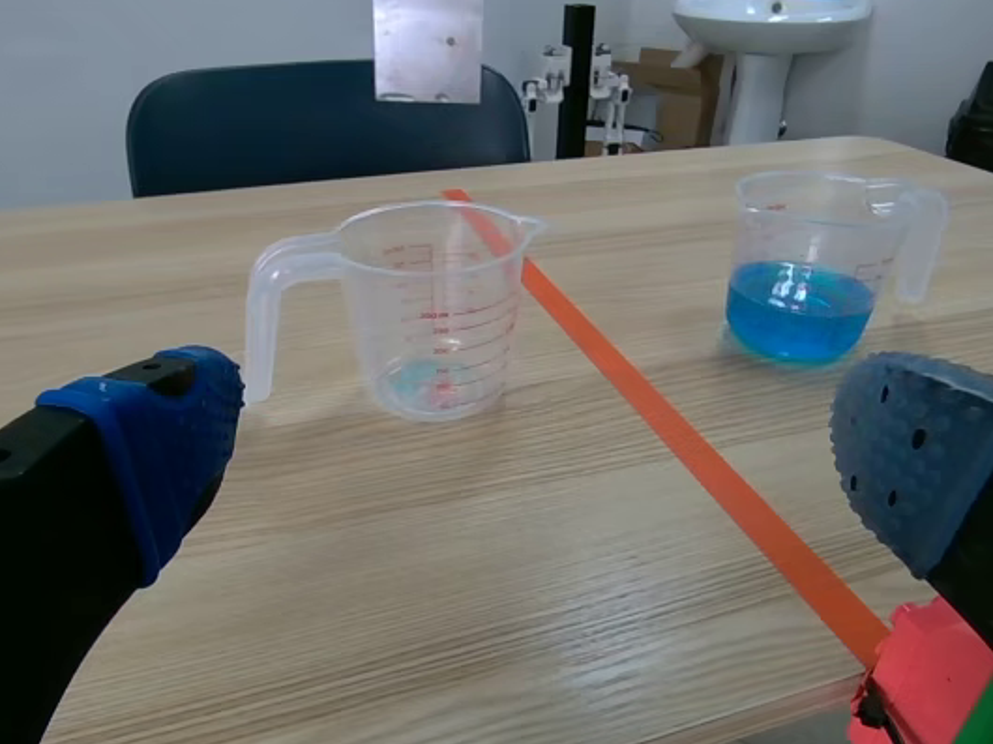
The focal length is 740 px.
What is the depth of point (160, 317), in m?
0.47
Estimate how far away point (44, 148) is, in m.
1.16
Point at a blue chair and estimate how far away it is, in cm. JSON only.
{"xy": [323, 119], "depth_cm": 74.3}
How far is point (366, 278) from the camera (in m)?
0.32
